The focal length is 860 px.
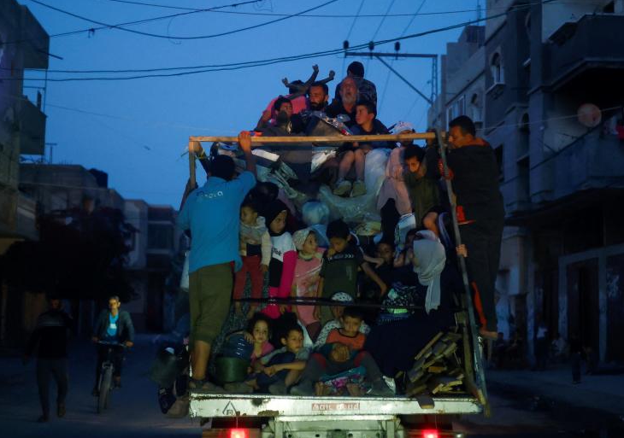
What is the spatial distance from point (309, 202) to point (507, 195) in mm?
23507

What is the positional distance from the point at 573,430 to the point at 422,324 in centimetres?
560

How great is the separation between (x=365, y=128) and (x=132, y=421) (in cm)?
574

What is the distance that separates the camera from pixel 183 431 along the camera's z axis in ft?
36.6

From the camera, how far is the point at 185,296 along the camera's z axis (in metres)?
7.84

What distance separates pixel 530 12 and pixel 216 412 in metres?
26.1

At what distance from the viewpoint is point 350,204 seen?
8978 millimetres

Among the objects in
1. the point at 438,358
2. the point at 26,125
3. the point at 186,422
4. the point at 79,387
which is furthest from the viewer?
the point at 26,125

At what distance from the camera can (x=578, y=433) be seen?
11.2 metres

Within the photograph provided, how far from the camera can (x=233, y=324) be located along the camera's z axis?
7866mm

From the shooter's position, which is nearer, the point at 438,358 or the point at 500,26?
the point at 438,358

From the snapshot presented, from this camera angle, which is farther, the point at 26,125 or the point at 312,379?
the point at 26,125

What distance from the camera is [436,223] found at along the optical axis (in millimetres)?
7782

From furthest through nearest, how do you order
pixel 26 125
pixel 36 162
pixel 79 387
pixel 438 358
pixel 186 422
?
pixel 36 162
pixel 26 125
pixel 79 387
pixel 186 422
pixel 438 358

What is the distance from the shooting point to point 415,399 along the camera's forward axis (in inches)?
250

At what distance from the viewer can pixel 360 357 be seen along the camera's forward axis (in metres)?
7.03

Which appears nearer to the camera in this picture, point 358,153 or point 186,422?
point 358,153

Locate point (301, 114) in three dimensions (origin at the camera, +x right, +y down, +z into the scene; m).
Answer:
(-0.13, -1.31, 10.75)

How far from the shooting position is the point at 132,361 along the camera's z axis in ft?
98.4

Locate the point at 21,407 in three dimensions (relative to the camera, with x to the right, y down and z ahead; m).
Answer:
(-4.72, 3.07, 14.09)

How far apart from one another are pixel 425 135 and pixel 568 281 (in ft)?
72.4

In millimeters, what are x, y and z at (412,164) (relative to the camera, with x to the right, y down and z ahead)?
(985, -537, 8383)

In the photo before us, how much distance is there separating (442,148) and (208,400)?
3.10 m
